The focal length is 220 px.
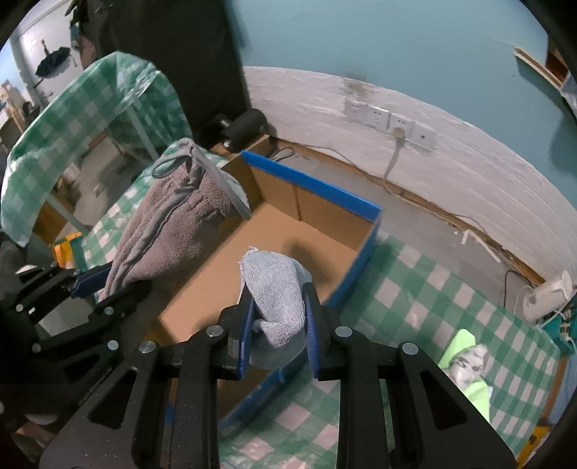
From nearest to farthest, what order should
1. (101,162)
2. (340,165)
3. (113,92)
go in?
(113,92), (340,165), (101,162)

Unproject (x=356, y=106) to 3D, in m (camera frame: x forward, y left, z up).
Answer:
(0.662, -0.276, 0.451)

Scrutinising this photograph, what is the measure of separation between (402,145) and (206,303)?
2.540ft

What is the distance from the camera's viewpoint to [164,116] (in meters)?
0.543

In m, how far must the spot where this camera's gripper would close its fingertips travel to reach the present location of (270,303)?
0.027

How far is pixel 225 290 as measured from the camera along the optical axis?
327 millimetres

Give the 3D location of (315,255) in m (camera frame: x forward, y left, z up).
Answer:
(0.327, -0.053, -0.032)

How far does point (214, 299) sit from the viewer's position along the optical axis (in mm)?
322

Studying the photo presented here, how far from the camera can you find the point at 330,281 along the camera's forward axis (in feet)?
0.982

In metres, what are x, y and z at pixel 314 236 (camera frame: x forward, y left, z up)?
(0.343, -0.055, -0.005)

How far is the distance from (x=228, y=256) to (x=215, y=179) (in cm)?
24.4

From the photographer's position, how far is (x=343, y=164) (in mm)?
919

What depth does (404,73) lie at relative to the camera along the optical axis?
45.4cm

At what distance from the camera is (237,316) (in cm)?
8.7

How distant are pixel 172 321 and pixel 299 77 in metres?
0.874

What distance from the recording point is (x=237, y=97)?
887 mm

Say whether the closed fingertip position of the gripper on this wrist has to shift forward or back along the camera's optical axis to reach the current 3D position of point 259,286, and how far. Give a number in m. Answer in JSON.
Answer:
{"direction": "back", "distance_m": 0.021}

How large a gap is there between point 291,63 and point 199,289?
0.825 metres

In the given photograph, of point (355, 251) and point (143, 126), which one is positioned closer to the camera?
point (355, 251)

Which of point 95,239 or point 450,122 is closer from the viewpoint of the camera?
point 95,239

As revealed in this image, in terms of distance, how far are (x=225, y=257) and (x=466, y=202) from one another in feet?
2.770

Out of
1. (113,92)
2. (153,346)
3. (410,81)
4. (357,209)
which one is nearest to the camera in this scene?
(153,346)

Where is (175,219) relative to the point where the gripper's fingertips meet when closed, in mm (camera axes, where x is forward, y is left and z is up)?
(6, 69, 46)

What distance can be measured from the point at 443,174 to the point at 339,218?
641 mm

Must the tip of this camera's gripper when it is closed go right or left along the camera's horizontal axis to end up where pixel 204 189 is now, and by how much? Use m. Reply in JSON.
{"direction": "left", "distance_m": 0.049}

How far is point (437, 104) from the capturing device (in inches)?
17.97

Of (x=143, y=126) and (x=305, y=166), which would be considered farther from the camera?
(x=305, y=166)
